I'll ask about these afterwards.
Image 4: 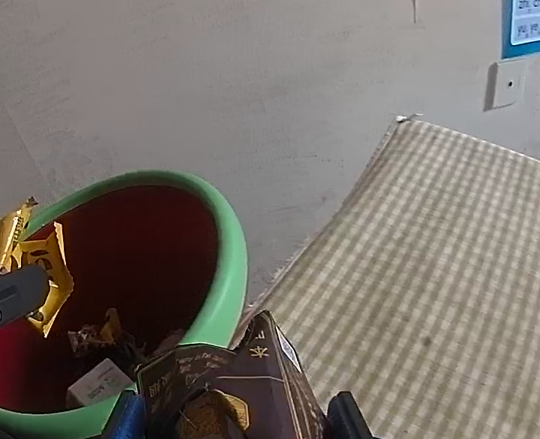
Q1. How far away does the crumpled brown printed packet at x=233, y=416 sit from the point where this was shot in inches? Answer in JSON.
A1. {"result_in": 3.5}

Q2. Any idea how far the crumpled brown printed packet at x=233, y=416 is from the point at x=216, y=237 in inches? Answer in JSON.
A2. {"result_in": 8.8}

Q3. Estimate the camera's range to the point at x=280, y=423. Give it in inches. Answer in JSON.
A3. {"result_in": 3.5}

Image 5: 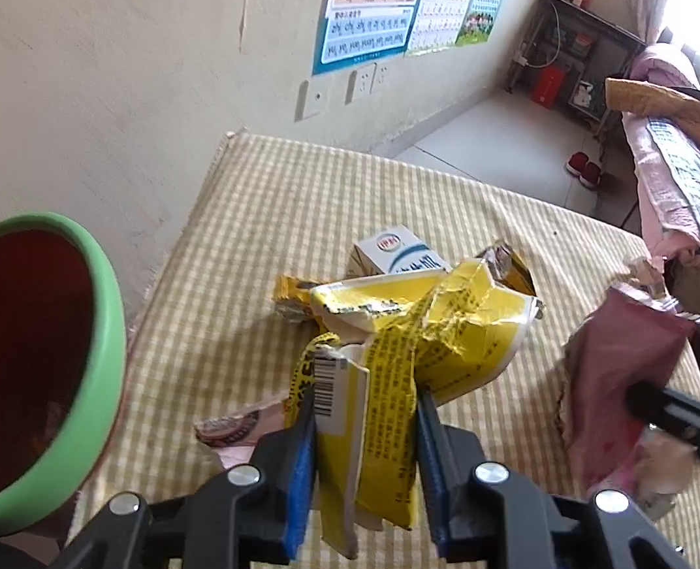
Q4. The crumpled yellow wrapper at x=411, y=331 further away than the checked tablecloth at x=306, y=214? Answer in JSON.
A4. {"result": false}

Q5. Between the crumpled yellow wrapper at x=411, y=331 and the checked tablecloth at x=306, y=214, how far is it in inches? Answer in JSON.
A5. {"result_in": 10.0}

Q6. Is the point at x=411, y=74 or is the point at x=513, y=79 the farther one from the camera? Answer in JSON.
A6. {"result": "point at x=513, y=79"}

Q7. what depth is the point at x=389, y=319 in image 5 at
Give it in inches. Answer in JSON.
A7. {"result_in": 4.8}

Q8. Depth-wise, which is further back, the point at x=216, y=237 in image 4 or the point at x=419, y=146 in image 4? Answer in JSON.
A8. {"result": "point at x=419, y=146 in image 4"}

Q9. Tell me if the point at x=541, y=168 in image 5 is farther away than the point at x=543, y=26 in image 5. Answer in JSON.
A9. {"result": false}

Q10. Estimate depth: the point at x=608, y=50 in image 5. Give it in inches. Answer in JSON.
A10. {"result_in": 74.8}

